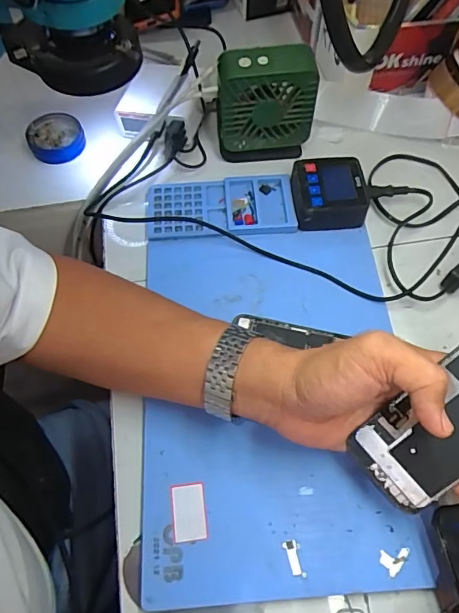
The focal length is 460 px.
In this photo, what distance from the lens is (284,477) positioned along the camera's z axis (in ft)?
1.155

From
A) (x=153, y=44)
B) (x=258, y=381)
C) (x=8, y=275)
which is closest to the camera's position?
(x=258, y=381)

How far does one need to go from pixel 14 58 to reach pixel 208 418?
0.358 metres

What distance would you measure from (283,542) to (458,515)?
0.120 m

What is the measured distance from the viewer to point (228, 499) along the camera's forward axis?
0.346m

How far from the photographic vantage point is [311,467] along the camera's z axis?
0.354 m

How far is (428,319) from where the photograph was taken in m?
0.429

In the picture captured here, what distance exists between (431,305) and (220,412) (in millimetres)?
236

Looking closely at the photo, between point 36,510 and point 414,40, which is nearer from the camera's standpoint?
point 36,510

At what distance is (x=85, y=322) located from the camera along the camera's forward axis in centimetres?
34.6

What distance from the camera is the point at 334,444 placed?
309 mm

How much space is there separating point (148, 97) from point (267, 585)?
0.530 meters

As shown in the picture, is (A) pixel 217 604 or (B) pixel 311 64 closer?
(A) pixel 217 604

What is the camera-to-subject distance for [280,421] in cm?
30.0

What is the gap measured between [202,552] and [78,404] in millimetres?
326

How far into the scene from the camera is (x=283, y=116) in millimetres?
465

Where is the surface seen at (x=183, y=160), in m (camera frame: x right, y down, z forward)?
(-0.051, -0.161, 0.506)

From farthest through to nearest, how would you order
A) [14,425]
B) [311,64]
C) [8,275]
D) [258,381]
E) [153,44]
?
[153,44]
[14,425]
[311,64]
[8,275]
[258,381]

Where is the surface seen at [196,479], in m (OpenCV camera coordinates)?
(-0.026, 0.133, 0.352)

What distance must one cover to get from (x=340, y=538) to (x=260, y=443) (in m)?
0.087

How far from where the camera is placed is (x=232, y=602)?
31.4 centimetres

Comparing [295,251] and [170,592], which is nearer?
[170,592]

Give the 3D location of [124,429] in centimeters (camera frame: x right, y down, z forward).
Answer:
(-8.8, 10.2, 38.2)
